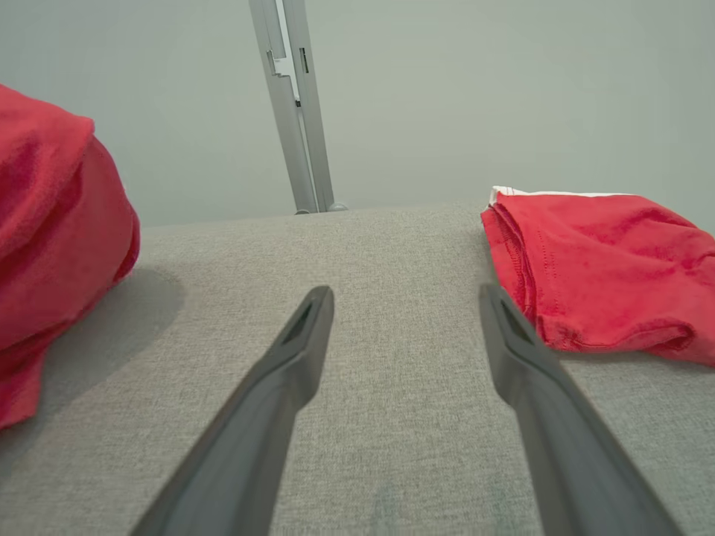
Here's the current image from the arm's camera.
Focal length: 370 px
the spot at (561, 82) distance from lens (centimetres): 58
depth at the spot at (501, 130) (centimetres): 63
the spot at (232, 356) camera distance (centimetres): 23
closest between the spot at (475, 42) and the spot at (132, 187): spot at (475, 42)
distance camera to the spot at (86, 35) (centimetres): 56
